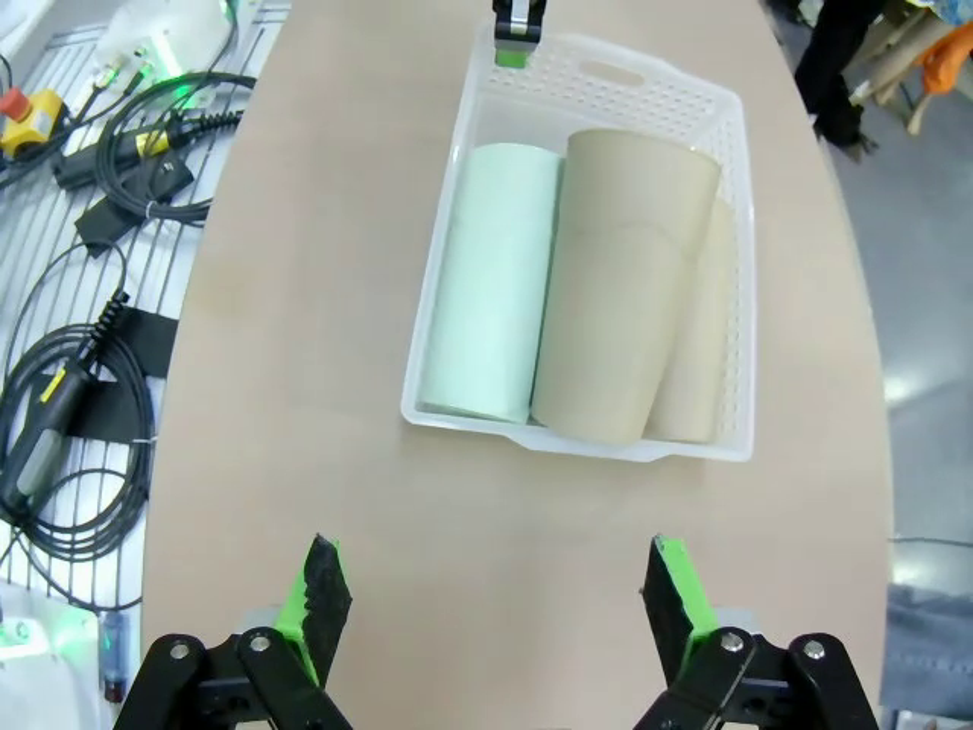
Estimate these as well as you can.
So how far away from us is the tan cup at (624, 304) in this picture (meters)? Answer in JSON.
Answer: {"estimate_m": 0.266}
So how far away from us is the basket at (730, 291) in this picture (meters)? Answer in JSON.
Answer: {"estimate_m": 0.344}
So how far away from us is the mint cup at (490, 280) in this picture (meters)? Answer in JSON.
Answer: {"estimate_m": 0.300}
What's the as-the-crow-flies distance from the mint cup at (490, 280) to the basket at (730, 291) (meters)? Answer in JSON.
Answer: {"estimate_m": 0.166}
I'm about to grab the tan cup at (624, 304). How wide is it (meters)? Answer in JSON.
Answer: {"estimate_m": 0.074}
